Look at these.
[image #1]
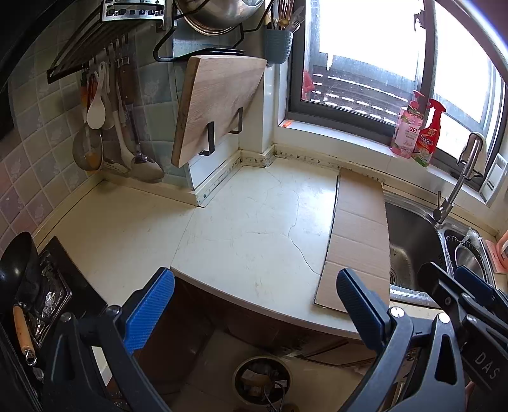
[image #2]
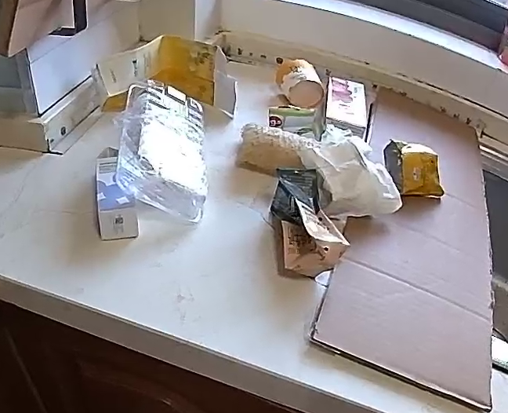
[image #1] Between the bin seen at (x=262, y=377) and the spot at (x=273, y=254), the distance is 70.2 centimeters.
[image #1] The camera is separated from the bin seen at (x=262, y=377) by 66.0 centimeters.
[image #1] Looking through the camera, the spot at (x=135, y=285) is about 33.8 centimeters away.
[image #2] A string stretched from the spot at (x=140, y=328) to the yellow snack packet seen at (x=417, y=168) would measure 34.2 centimeters.
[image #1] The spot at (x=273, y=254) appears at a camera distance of 40.6 centimeters.
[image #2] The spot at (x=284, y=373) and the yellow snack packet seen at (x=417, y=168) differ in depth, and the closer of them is the spot at (x=284, y=373).
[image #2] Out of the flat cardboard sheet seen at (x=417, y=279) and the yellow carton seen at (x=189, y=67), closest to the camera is the flat cardboard sheet.
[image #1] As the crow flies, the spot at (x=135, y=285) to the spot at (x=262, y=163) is 53.3 centimeters.
